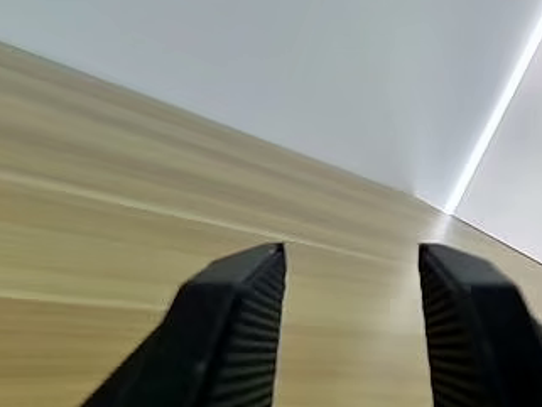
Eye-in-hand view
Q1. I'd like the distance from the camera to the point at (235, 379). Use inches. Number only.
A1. 3

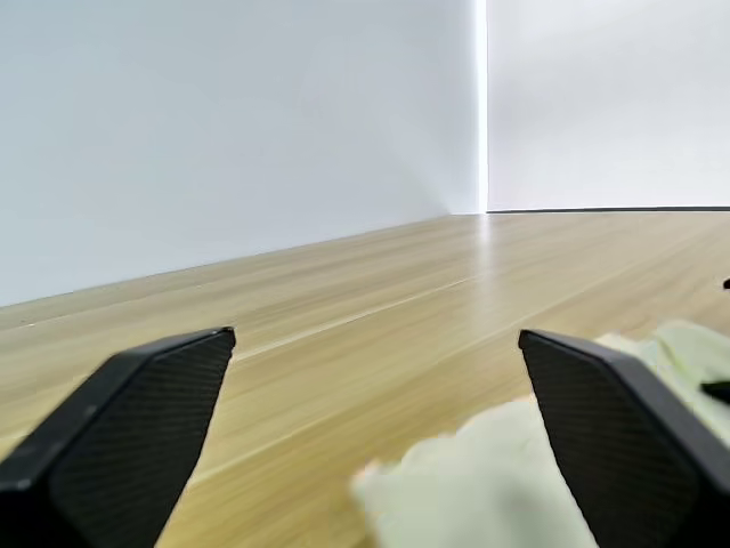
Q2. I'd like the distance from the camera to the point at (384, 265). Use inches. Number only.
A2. 18

